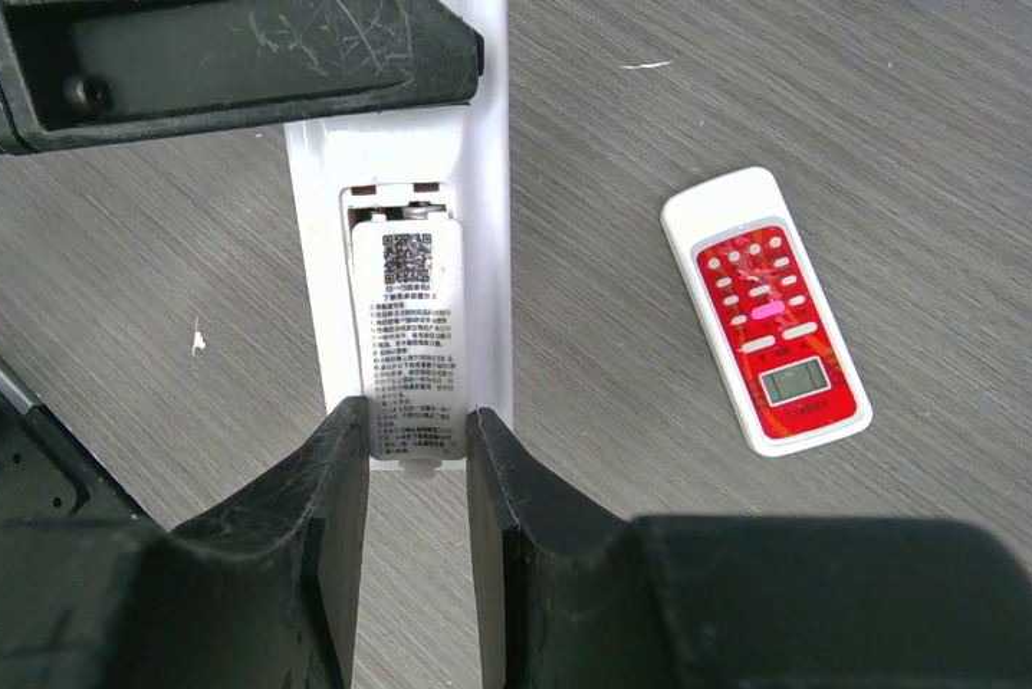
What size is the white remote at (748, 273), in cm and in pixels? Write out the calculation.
True size ≈ 13.4 cm
Opposite edges: (711, 180), (818, 445)
Size in the image = √((818 - 711)² + (445 - 180)²) = 286 px
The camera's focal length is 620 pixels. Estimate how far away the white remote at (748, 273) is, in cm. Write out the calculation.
Distance = focal length × true size / size in the image = 620 × 13.4 / 286 = 29.0 cm
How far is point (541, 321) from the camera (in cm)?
32.7
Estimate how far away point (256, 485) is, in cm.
9.3
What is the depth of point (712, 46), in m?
0.32
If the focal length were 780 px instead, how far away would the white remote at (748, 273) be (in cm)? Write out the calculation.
Distance = focal length × true size / size in the image = 780 × 13.4 / 286 = 36.5 cm
